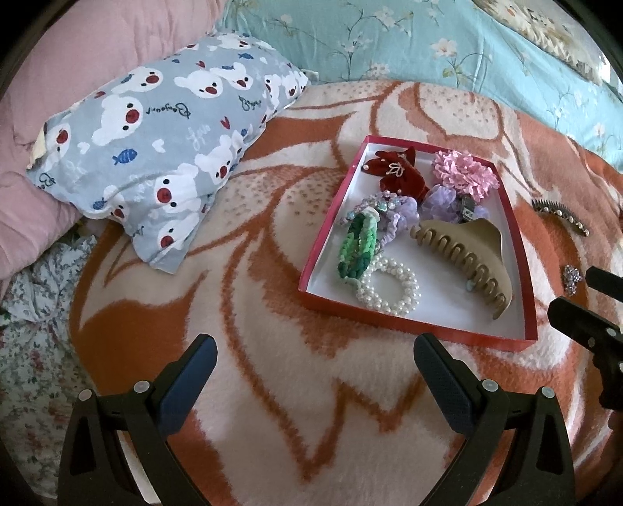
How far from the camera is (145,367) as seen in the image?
18.5cm

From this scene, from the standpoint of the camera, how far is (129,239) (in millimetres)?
294

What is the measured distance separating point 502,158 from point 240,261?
1.583 feet

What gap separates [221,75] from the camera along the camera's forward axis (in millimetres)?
261

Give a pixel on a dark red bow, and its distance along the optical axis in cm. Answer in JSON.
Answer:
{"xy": [401, 171], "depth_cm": 28.0}

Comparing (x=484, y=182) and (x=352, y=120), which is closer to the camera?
(x=484, y=182)

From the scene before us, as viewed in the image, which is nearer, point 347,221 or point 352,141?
point 347,221

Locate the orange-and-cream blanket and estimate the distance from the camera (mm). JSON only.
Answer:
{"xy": [253, 389], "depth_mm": 170}

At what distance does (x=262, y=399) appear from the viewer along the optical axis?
0.165m

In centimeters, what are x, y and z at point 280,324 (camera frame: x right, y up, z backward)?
(-2.9, -4.7, -19.4)

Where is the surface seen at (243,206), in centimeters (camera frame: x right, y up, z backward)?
(-9.4, 7.9, -30.0)

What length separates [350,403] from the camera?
0.152 metres

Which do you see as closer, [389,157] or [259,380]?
[259,380]

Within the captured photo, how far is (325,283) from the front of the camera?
0.213m

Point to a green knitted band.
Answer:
[356, 245]

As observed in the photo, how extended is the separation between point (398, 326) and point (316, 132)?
0.370 meters

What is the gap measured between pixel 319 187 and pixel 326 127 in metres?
0.183

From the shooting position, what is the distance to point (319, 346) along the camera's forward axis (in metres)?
0.173

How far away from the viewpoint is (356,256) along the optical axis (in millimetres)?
210

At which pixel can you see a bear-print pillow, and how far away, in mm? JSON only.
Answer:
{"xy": [156, 140], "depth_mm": 213}

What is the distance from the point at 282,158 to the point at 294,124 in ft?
0.397
